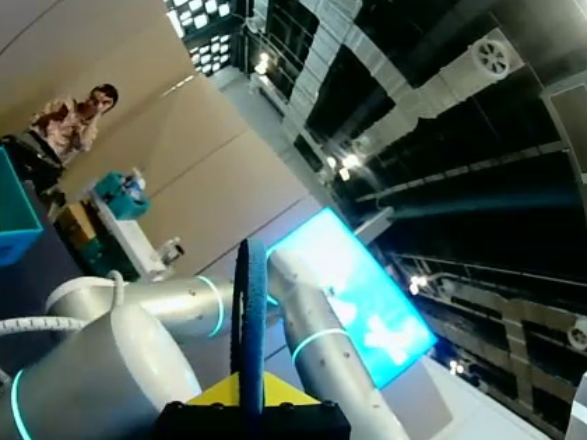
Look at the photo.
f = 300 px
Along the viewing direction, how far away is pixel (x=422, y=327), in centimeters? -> 142.0 centimeters
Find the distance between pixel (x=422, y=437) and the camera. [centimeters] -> 192.6 centimeters
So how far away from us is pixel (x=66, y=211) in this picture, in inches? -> 57.5 inches
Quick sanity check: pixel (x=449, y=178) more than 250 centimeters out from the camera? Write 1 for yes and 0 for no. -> 1
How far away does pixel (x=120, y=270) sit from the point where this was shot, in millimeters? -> 1662 millimeters
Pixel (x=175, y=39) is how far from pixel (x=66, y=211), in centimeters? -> 170.2 centimeters
